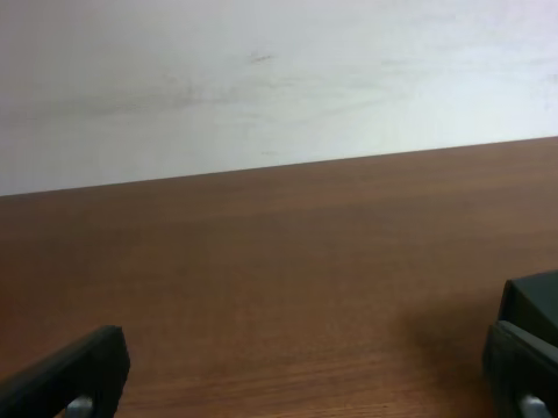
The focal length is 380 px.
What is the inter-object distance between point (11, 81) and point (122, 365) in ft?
2.090

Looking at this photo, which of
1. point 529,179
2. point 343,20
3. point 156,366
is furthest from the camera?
point 343,20

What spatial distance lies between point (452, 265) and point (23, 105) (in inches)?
25.16

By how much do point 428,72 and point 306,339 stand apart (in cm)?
45.2

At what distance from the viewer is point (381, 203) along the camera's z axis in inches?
19.10

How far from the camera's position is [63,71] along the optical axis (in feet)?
1.867

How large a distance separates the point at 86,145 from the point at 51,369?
2.049 feet

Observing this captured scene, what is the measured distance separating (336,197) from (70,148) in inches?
17.08

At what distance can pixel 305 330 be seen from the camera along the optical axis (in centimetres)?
31.9

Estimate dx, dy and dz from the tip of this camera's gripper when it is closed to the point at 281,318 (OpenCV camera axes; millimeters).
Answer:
(-4, 63, 240)

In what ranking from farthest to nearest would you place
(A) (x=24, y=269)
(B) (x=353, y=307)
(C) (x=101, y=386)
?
1. (A) (x=24, y=269)
2. (B) (x=353, y=307)
3. (C) (x=101, y=386)

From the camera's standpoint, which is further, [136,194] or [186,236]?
[136,194]

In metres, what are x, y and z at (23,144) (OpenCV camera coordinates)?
(-0.402, -0.102, 0.625)

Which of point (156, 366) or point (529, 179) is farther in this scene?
point (529, 179)

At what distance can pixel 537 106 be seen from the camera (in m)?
0.576

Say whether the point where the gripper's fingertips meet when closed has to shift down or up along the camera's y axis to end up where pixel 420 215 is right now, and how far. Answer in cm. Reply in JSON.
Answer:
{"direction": "up", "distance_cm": 2.6}

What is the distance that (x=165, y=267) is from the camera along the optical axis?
1.401 ft

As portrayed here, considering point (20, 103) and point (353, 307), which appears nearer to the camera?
point (353, 307)

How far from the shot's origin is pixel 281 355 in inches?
11.79

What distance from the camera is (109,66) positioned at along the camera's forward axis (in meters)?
0.565

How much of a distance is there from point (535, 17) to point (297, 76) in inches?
14.03

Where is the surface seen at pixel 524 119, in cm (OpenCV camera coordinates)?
(40.4, -14.8, 58.6)

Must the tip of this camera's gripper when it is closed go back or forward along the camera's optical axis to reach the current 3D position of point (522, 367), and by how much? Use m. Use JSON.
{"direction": "back", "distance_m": 0.020}

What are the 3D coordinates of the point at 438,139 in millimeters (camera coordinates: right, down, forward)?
(267, -115, 609)

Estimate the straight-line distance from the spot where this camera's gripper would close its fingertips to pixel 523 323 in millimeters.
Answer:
188

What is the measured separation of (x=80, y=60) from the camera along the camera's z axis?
0.562 m

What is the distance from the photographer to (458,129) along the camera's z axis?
599 mm
